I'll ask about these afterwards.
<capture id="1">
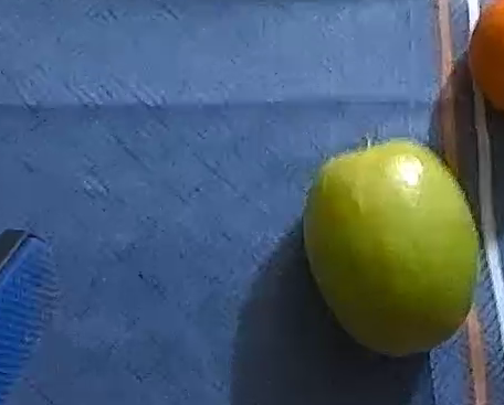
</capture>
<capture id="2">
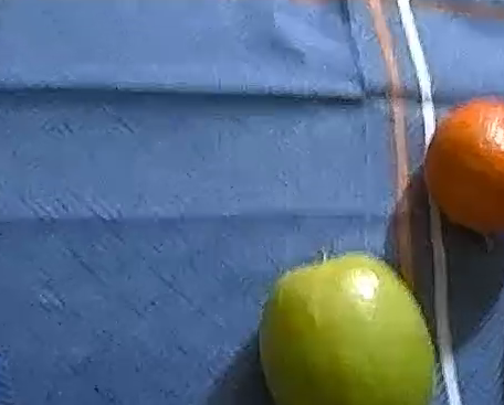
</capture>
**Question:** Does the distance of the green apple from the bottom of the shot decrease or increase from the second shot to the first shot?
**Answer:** increase

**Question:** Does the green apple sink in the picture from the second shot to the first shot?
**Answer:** no

